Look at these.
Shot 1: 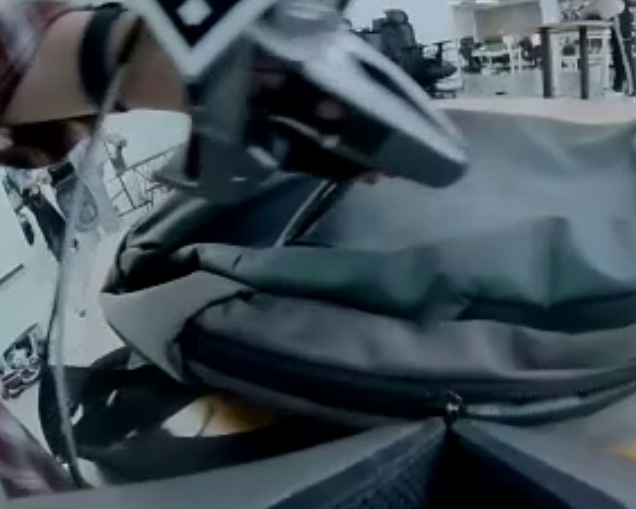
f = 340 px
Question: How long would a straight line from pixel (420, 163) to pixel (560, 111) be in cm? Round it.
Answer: 67

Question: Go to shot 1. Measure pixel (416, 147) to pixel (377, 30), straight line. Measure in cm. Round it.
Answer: 389

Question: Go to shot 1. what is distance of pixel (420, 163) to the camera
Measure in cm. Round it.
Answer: 17

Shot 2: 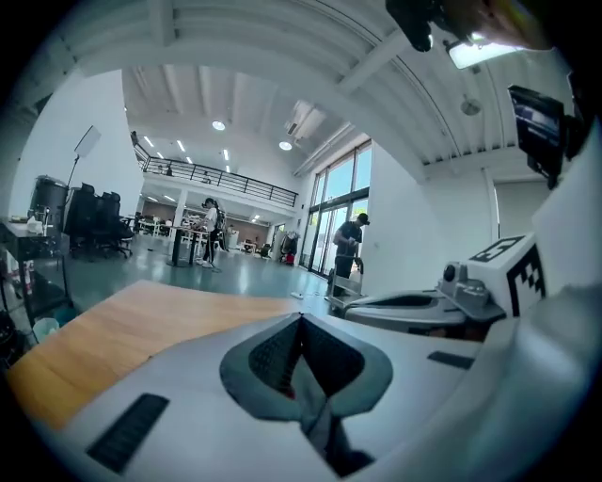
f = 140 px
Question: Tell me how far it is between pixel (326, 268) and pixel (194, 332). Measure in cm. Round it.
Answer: 431

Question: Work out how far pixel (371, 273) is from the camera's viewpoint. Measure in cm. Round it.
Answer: 267

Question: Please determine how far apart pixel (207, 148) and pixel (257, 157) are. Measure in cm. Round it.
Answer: 244

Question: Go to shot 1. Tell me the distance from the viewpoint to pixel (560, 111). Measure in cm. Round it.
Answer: 58

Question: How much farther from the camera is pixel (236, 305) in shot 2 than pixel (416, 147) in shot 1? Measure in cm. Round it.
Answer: 54

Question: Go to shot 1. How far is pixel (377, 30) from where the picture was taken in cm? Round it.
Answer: 326

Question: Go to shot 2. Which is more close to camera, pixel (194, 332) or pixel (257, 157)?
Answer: pixel (194, 332)

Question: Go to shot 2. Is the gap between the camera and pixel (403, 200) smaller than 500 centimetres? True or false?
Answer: true

